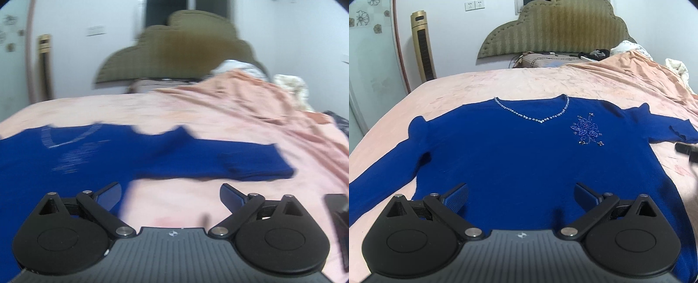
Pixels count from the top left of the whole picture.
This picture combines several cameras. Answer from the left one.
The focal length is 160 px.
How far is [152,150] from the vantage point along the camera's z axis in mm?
290

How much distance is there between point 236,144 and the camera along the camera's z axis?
0.321 metres

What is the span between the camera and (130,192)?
21.1 centimetres

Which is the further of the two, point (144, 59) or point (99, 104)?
point (144, 59)

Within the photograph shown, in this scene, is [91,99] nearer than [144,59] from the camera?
Yes

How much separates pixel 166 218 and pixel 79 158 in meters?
0.191

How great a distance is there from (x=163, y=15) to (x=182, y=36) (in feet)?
1.100

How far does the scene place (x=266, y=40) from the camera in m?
1.547

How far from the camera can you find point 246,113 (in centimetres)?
46.7

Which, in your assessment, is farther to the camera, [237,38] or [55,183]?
[237,38]

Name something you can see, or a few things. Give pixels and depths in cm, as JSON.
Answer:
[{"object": "sweater", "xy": [55, 165], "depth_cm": 23.3}]

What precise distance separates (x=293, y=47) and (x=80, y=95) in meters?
2.508

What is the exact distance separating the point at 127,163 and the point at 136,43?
1.438 metres

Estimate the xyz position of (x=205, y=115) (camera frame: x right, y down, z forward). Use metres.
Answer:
(0.100, -0.090, 0.482)

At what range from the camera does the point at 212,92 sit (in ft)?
2.176

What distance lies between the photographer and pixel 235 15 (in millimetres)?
1329

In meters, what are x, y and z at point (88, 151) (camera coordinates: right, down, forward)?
(-0.158, 0.011, 0.276)

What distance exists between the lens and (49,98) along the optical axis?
3.466 feet
